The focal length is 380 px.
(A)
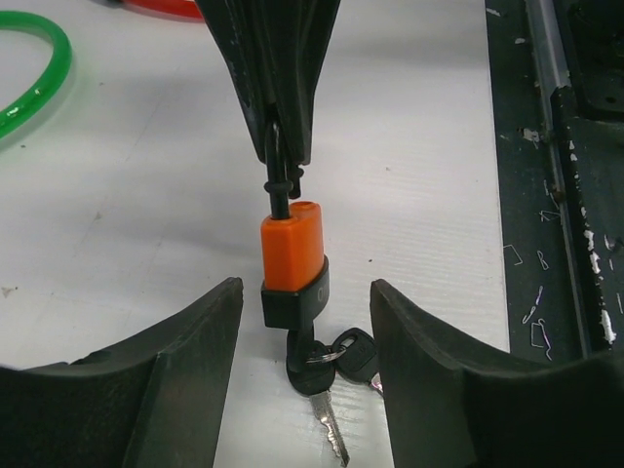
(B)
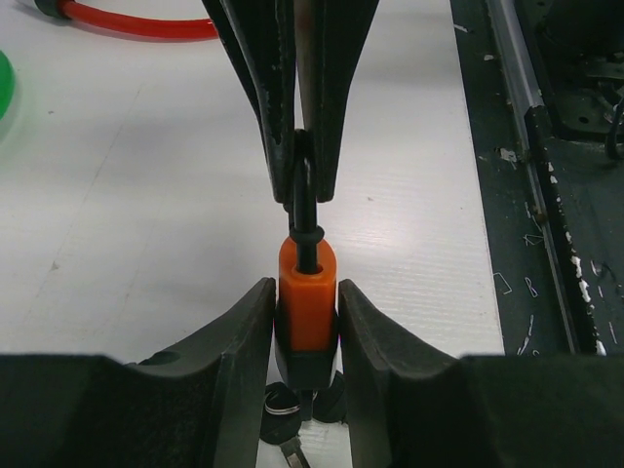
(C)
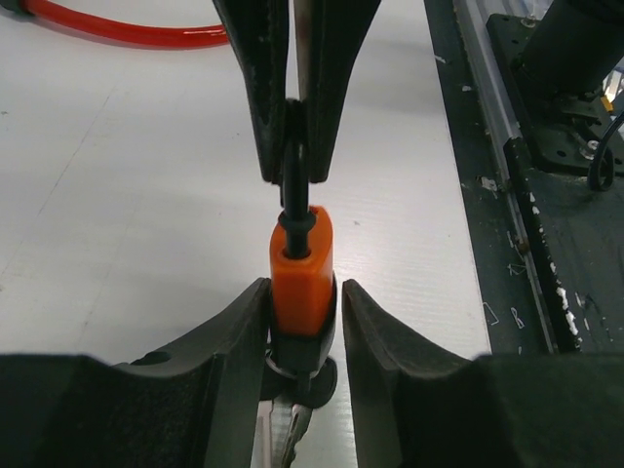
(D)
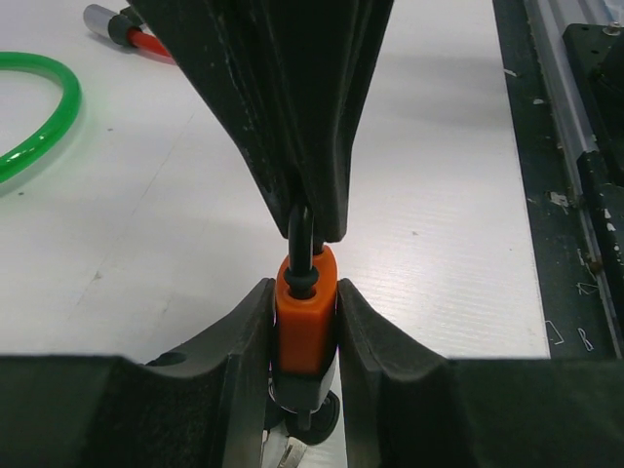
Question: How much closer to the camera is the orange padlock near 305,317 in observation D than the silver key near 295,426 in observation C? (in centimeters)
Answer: 4.3

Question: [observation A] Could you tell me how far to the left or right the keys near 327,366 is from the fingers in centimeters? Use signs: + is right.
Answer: +0.9

